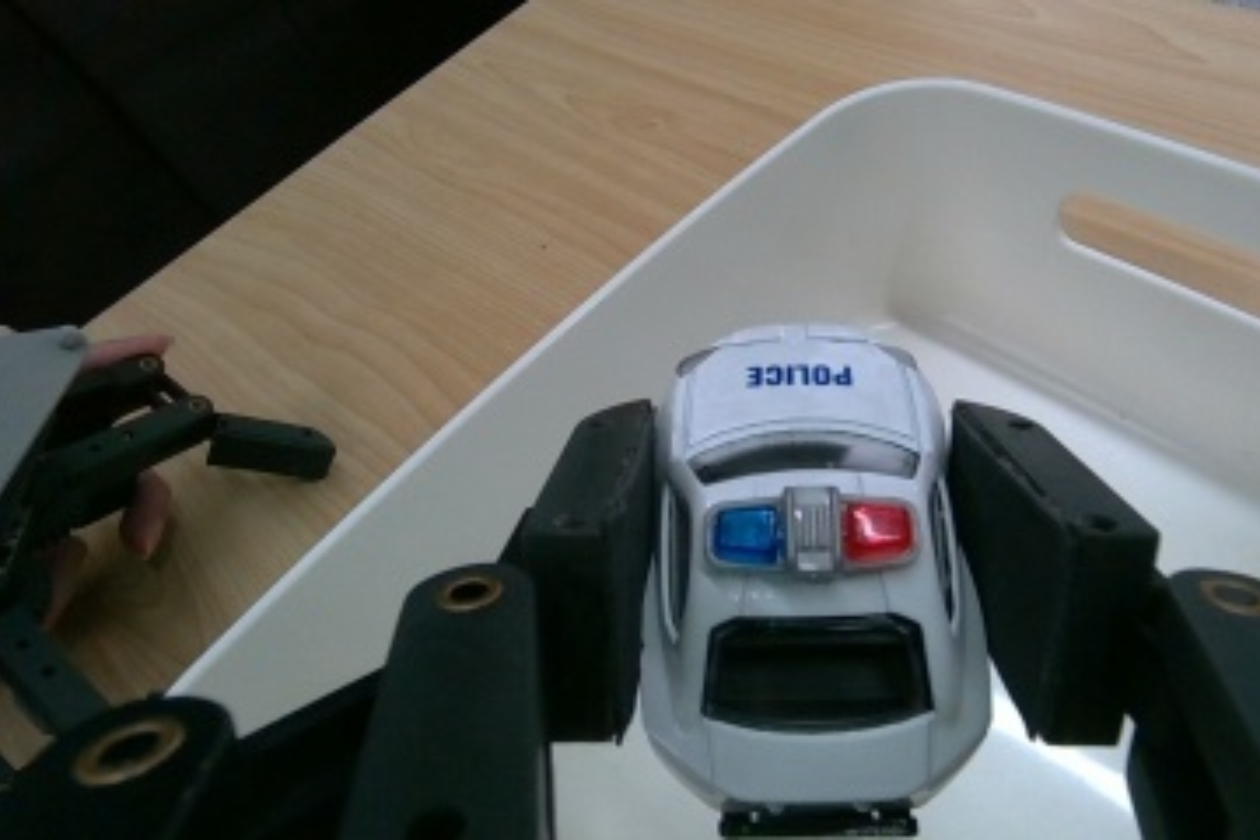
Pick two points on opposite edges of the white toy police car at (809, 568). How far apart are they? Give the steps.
True size ≈ 3.8 cm
Opposite edges: (652, 568), (967, 568)
Size in the image = 967 - 652 = 315 px
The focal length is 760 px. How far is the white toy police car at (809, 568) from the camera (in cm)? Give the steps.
Depth = focal length * true size / size in the image = 760 * 3.8 / 315 = 9.2 cm
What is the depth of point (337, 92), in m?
1.078
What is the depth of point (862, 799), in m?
0.078
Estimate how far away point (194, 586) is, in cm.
28.3
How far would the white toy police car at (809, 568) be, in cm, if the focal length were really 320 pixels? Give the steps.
Depth = focal length * true size / size in the image = 320 * 3.8 / 315 = 3.9 cm
